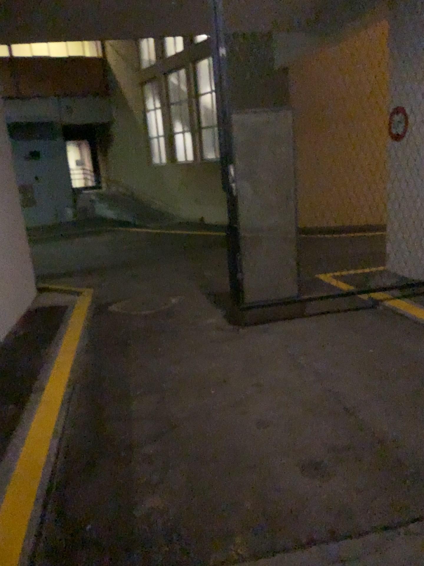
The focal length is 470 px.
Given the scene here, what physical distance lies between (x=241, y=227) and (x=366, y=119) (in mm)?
1556

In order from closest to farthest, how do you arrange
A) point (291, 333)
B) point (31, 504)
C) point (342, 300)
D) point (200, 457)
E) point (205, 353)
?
1. point (31, 504)
2. point (200, 457)
3. point (205, 353)
4. point (291, 333)
5. point (342, 300)

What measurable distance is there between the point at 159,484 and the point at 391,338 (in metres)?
2.42

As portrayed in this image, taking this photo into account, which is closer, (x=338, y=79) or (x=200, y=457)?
(x=200, y=457)

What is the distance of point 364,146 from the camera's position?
4480 millimetres

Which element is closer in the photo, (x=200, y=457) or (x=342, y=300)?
(x=200, y=457)

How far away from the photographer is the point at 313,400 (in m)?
3.08

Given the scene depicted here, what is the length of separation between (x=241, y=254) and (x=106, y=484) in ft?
8.53

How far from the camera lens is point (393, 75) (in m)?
4.43

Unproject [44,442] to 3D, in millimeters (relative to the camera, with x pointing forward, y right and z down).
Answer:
(2729, -967, 957)

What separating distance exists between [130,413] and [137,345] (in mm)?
1278

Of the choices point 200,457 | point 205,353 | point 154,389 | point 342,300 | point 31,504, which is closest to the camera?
point 31,504

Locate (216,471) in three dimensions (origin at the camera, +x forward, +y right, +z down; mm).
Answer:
(2436, 28, 1003)

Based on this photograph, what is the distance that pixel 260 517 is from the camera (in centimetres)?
207

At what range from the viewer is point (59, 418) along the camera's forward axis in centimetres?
305

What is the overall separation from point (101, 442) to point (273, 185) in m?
2.75

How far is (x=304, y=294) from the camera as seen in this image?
4.78 metres

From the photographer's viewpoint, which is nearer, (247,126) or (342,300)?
(247,126)

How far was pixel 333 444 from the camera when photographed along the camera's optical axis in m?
2.58

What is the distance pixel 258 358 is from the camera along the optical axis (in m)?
3.84

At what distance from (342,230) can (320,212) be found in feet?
0.93

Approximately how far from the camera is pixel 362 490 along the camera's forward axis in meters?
2.18

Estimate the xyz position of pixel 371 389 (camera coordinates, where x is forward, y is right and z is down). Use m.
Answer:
(3.13, 1.06, 0.75)
